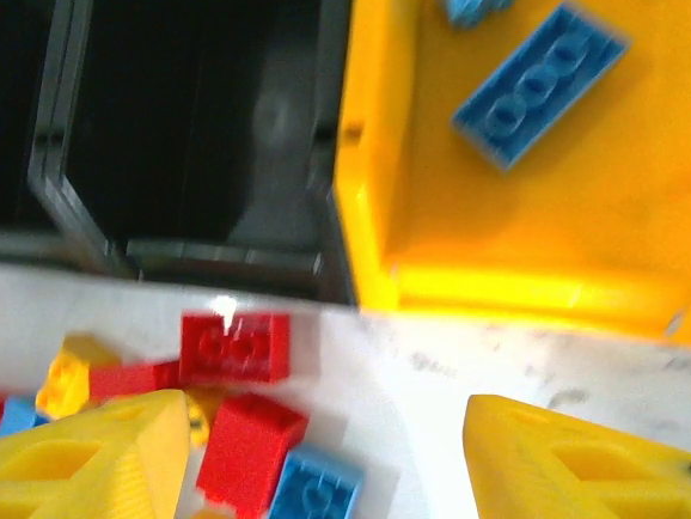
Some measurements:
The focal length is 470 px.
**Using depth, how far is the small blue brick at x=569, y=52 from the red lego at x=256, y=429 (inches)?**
Best guess: 7.7 inches.

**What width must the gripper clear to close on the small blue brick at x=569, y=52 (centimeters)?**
My estimate is 3.1 centimeters.

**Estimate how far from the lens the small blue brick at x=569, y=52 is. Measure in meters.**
That's 0.181 meters.

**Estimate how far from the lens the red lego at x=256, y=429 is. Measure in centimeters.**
Maybe 19.3 centimeters.

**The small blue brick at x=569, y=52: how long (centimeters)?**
It measures roughly 6.4 centimeters.

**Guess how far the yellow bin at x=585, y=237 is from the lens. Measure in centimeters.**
That's 19.0 centimeters.

